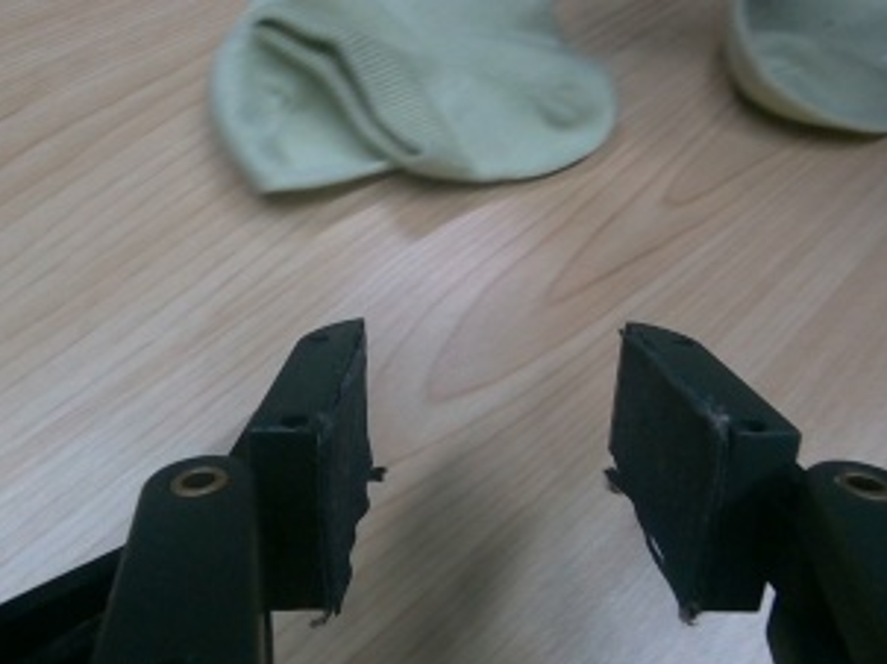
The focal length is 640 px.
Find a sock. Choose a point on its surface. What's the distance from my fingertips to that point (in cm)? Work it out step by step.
Where the fingertips would meet: at (492, 389), depth: about 11.2 cm
Sock: at (442, 89), depth: about 16.8 cm
Forward = object depth - fingertip depth = 16.8 - 11.2 = 5.6 cm
Right of the fingertips: about -0.8 cm
Down from the fingertips: about -7.6 cm
Straight-line distance = sqrt(forward^2 + right^2 + down^2) = sqrt(5.6^2 + (-0.8)^2 + (-7.6)^2) = 9.5 cm
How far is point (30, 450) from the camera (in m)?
0.122
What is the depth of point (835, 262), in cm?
16.7
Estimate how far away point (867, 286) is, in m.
0.164
